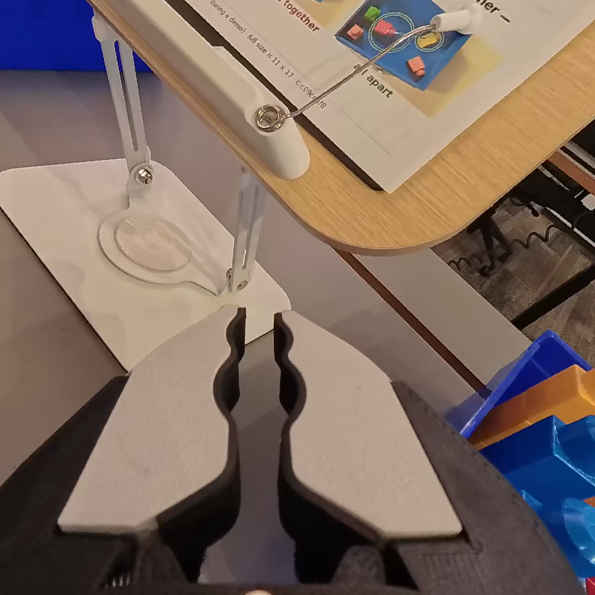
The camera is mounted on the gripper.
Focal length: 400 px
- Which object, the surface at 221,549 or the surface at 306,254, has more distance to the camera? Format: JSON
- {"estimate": "surface at 306,254"}
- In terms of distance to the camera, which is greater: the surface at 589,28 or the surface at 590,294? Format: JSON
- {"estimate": "surface at 590,294"}
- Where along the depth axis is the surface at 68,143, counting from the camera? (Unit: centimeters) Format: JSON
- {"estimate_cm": 37.6}
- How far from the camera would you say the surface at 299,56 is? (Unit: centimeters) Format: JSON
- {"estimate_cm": 19.0}
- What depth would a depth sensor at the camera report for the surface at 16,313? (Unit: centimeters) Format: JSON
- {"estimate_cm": 24.1}
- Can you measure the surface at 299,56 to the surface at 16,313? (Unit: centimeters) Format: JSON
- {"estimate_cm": 22.0}
